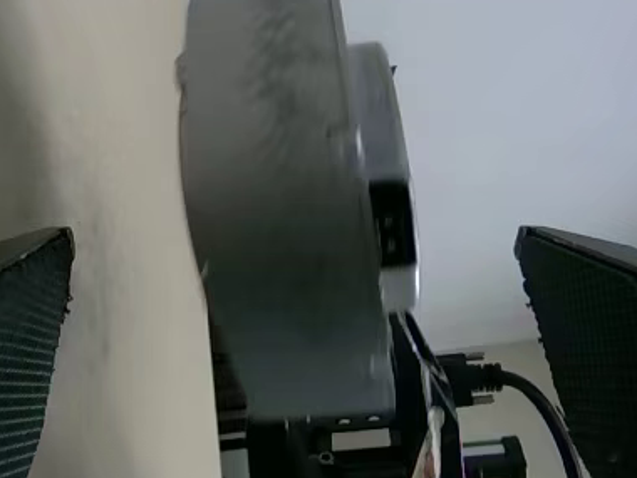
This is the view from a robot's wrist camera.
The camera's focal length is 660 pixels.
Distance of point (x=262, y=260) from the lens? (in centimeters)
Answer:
9.6 centimeters
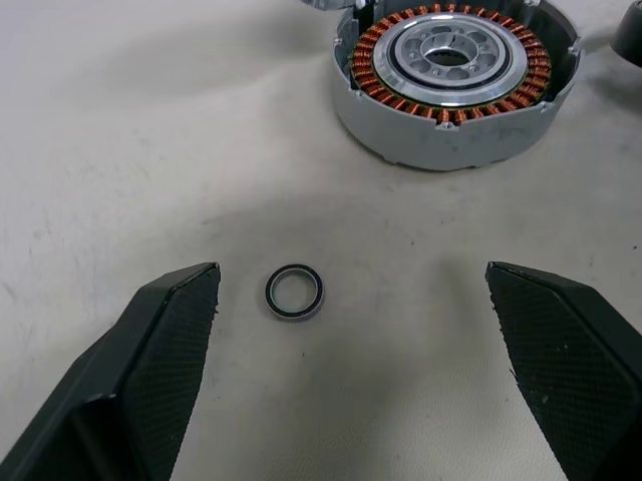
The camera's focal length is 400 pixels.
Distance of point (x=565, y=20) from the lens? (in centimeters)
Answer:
14.9 centimeters
